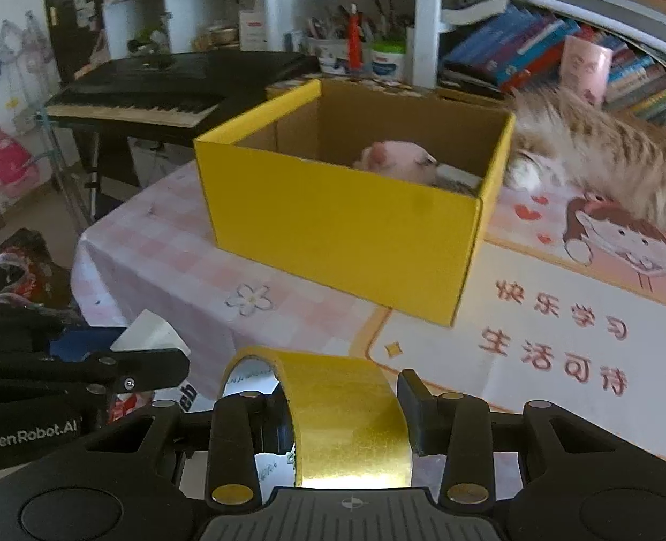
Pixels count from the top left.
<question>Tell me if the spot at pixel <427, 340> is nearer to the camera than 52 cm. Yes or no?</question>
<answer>Yes.</answer>
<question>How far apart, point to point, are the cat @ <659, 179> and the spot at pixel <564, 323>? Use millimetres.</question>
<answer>~306 mm.</answer>
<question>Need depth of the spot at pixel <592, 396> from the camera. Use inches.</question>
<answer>~9.7 in.</answer>
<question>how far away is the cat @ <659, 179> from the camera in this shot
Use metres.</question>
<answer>~0.394 m.</answer>
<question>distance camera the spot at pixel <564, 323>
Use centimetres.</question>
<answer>~30.2 cm.</answer>
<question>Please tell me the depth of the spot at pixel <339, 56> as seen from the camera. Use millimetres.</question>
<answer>~866 mm.</answer>
